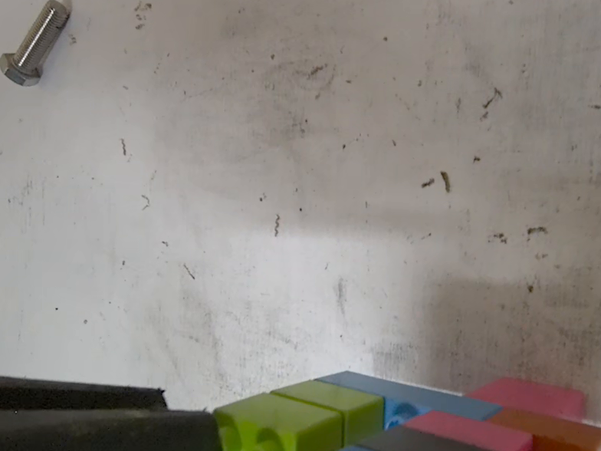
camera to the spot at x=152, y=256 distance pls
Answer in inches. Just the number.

13

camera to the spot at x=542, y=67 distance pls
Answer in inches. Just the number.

7

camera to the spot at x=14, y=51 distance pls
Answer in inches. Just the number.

19

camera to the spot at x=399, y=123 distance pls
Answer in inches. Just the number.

9

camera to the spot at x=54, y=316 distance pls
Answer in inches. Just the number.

16

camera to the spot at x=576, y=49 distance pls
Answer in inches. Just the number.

7

